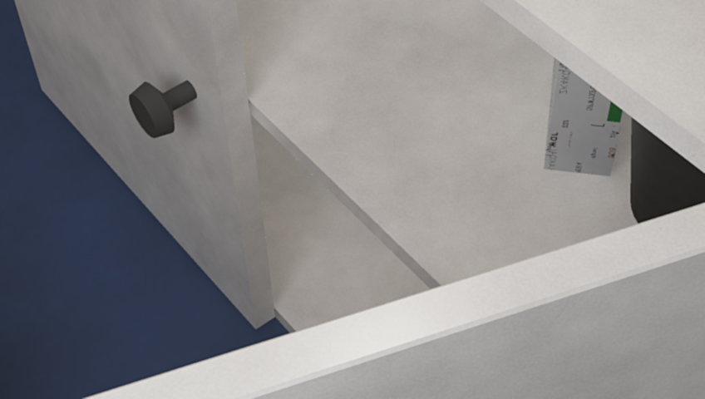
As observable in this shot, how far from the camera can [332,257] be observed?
2.463 feet

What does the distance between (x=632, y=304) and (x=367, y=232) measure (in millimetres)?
444

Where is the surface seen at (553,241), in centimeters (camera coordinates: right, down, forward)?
(8.6, 1.8, 53.6)

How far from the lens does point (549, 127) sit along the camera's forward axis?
1.810ft

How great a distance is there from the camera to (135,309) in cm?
74.2

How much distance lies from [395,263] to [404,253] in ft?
0.693

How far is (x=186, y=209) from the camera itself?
0.717m

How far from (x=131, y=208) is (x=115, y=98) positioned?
9.6 centimetres

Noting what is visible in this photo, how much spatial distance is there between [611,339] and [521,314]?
0.129 ft

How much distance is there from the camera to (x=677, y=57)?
35.8cm

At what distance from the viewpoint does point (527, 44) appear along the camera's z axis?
24.12 inches

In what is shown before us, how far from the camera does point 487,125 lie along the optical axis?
1.900 ft

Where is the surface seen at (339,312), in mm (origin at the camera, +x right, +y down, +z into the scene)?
(-7, 66, 725)

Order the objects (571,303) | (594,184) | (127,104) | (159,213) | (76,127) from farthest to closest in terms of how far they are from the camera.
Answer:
(76,127) > (159,213) > (127,104) > (594,184) > (571,303)

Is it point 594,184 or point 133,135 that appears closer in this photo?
point 594,184

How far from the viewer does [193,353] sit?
2.366 feet

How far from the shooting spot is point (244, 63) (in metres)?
0.608

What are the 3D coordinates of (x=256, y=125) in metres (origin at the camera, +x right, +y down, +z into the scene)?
(-0.063, -0.049, 0.820)

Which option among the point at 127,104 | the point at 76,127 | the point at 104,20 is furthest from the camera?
the point at 76,127

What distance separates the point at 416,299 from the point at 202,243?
1.421 feet

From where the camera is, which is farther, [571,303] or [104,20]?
[104,20]

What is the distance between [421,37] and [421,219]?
0.375 feet

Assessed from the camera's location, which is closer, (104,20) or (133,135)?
(104,20)
